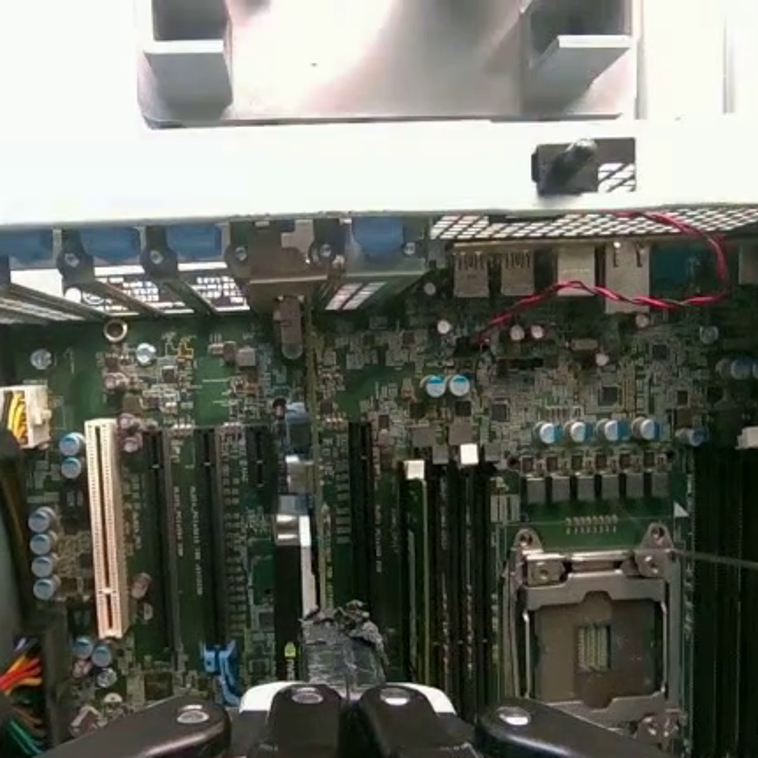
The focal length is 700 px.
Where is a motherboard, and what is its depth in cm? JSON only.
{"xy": [421, 466], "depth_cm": 26.3}
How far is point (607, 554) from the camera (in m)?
0.283
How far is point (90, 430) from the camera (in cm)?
26.6
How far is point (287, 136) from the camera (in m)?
0.125
